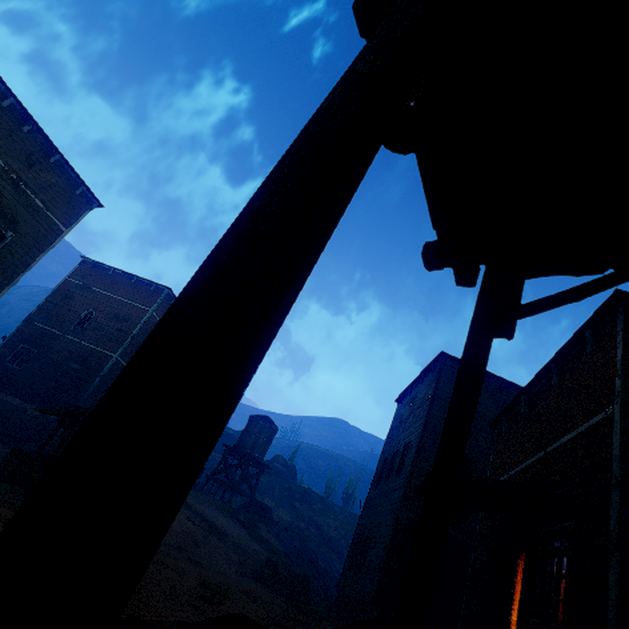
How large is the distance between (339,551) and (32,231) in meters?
35.2

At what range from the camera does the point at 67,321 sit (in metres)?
33.3

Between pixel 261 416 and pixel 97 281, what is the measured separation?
16.5 meters

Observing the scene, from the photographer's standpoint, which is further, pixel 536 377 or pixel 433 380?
pixel 433 380

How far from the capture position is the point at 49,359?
3183cm

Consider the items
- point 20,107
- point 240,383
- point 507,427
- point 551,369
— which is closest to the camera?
point 240,383

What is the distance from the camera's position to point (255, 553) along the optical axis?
77.3ft

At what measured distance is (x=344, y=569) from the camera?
22540 millimetres

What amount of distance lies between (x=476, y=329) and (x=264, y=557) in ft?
81.2

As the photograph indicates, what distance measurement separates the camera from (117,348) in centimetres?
3191

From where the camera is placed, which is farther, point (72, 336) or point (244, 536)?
point (72, 336)

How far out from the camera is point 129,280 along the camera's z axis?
3489 cm

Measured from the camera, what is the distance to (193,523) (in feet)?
70.8

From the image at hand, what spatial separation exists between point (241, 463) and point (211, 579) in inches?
864

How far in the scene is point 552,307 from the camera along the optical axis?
300 centimetres

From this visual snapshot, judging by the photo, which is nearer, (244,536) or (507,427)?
(507,427)

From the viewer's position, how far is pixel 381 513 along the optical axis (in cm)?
1958

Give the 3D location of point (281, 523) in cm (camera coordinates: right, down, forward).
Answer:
(-260, 1808, 3933)

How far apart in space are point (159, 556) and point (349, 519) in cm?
4238

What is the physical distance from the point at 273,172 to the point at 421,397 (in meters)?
21.2

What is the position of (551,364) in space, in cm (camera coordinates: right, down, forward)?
(577, 121, 995)

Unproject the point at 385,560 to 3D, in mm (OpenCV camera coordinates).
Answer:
(2694, 8926, 16141)

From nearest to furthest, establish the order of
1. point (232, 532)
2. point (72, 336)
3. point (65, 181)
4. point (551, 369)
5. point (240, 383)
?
1. point (240, 383)
2. point (551, 369)
3. point (65, 181)
4. point (232, 532)
5. point (72, 336)
